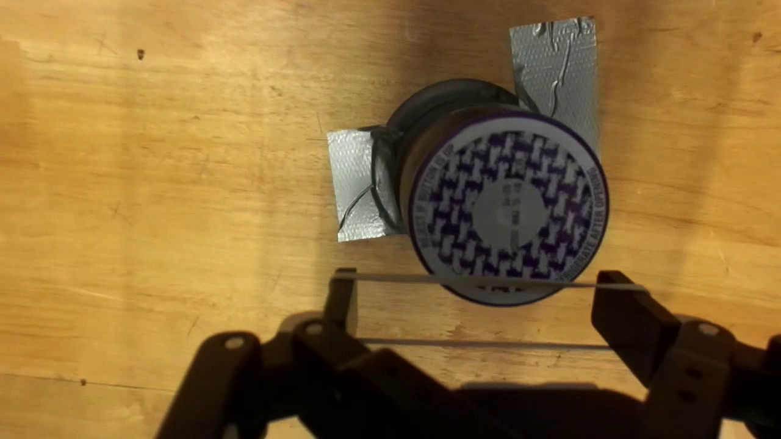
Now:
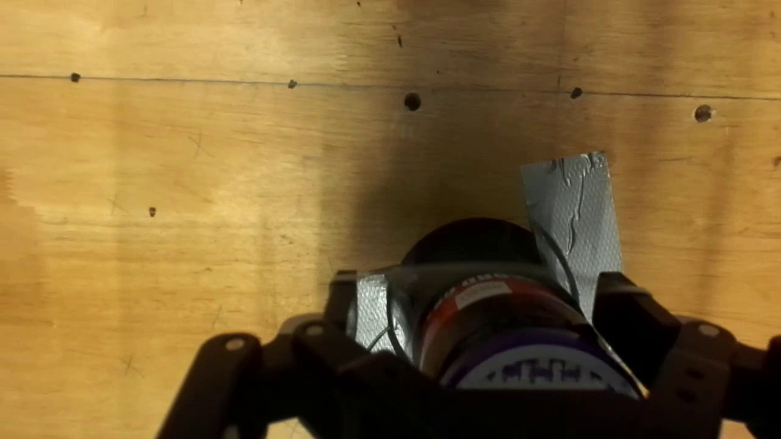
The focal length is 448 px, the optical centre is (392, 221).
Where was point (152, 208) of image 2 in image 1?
[141, 51]
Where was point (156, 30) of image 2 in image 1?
out of view
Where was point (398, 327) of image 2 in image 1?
[381, 183]
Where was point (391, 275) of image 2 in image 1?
[377, 133]
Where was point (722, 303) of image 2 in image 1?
[688, 177]
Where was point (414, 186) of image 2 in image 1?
[405, 42]
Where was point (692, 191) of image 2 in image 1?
[673, 64]
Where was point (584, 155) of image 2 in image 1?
[574, 19]
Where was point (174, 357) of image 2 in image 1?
[161, 206]
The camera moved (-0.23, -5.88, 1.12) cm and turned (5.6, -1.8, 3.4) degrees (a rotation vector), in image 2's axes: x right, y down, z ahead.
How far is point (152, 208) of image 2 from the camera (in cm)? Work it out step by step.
Same point in image 1: (141, 51)
Lens distortion: small
Corrected for the turn = (141, 51) rotated by (-5.6, 1.8, -3.4) degrees = (158, 116)
Shift in y = 116 - 208 = -92 px
Pixels from centre = 116 - 221 = -105 px
Depth = (focal length · move down - pixels from centre · move ahead) / shift = (448 · (-5.88) - (-105) · 1.12) / (-92) = (-2634.24 - (-117.6)) / (-92) = -2516.64 / (-92) = 27.4 cm
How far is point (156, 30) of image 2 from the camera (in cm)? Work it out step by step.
Same point in image 1: out of view, so can't triangulate
Estimated depth ≈ 25.4 cm
